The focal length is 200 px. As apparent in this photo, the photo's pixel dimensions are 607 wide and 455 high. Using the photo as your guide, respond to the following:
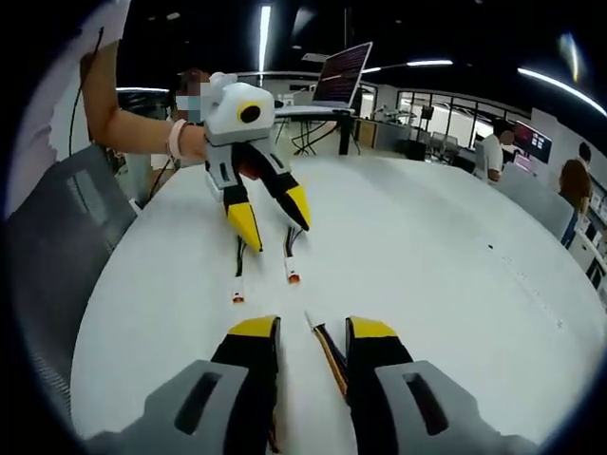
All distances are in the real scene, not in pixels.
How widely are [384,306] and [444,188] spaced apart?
1.503 ft

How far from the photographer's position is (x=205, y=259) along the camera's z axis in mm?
203

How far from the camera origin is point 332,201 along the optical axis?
32.7cm

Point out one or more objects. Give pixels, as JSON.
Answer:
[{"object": "cable", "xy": [327, 350]}]

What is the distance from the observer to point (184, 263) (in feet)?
0.64

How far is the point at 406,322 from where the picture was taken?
0.14 meters

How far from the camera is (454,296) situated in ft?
0.53

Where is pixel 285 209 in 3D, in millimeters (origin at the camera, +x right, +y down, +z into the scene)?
(-20, -20, 226)

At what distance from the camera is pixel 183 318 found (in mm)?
139

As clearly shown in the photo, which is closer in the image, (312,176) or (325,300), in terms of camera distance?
(325,300)

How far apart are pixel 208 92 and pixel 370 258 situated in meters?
0.26

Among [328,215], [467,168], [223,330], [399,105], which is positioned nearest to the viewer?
[223,330]

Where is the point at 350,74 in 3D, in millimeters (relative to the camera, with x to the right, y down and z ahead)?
(140, -466, 468)

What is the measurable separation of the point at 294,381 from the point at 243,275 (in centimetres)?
11.2

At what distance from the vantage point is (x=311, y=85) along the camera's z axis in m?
5.17

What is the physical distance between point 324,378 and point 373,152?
189.98 inches

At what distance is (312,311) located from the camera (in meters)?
0.16

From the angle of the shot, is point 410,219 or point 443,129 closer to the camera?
point 410,219
